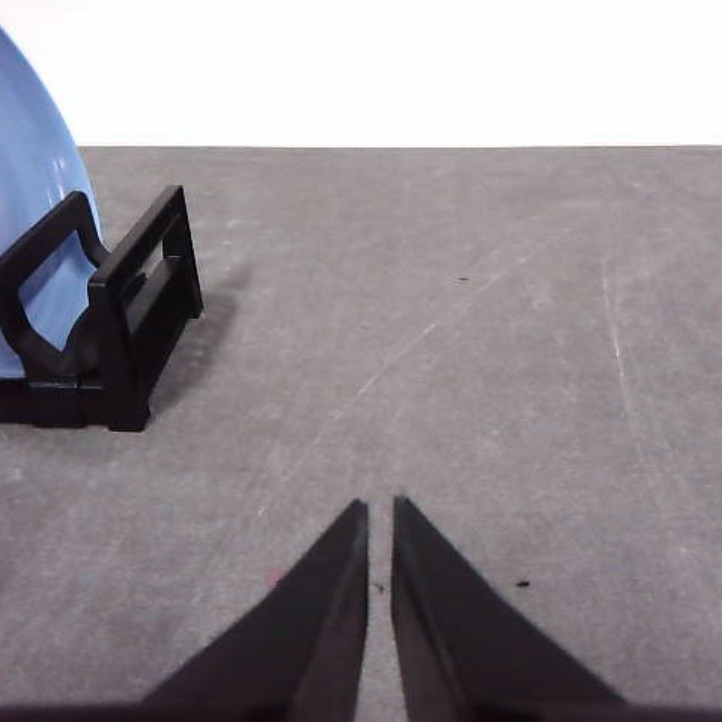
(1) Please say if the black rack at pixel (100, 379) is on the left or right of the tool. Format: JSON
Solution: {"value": "left"}
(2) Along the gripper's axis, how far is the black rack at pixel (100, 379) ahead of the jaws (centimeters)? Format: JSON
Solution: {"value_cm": 18.8}
